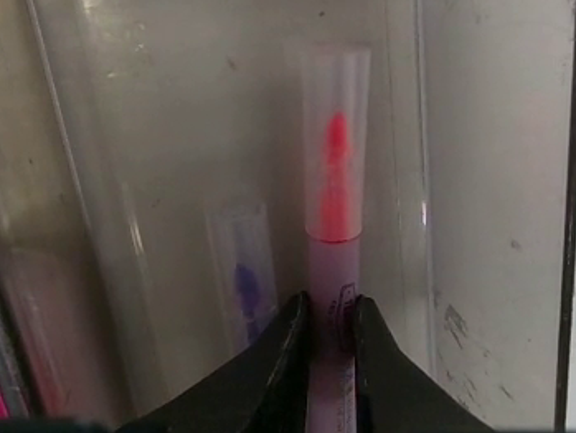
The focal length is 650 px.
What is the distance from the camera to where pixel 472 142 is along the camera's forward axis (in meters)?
0.123

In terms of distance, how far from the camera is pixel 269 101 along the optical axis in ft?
0.445

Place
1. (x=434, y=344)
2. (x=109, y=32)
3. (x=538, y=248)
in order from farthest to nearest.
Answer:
(x=434, y=344) > (x=109, y=32) > (x=538, y=248)

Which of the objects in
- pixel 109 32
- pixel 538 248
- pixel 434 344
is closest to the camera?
pixel 538 248

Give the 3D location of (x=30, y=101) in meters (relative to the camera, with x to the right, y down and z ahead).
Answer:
(-0.048, -0.022, 0.128)

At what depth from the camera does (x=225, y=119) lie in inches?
5.34

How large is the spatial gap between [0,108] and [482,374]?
0.110 m

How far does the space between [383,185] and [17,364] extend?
87 millimetres

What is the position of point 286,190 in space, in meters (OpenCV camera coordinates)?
(0.000, -0.006, 0.143)

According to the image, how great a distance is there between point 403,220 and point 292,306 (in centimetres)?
3.5

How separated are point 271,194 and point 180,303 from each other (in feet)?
0.106

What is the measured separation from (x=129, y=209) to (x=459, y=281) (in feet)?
0.239

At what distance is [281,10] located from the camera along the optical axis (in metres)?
0.130

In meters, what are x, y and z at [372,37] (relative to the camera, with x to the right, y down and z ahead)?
(0.018, -0.037, 0.134)

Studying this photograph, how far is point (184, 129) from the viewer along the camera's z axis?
5.32 inches

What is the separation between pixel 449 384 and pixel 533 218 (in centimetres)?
7.2

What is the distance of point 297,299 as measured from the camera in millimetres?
140

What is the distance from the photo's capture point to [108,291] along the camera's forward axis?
0.144 metres

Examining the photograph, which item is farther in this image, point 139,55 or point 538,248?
point 139,55

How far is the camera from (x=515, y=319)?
0.114m

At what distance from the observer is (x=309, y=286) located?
0.481 ft

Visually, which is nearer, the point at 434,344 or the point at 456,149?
the point at 456,149

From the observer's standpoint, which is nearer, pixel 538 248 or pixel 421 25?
pixel 538 248
